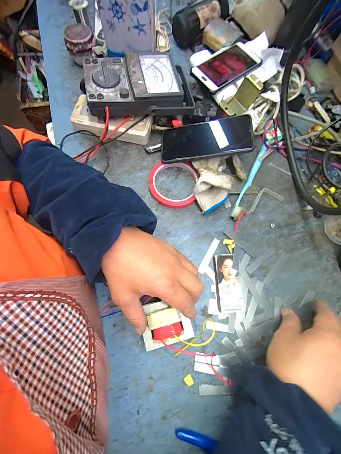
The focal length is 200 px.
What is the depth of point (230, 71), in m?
0.419
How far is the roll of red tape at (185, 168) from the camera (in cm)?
36.9
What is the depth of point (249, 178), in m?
0.368
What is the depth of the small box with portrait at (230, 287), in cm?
32.2
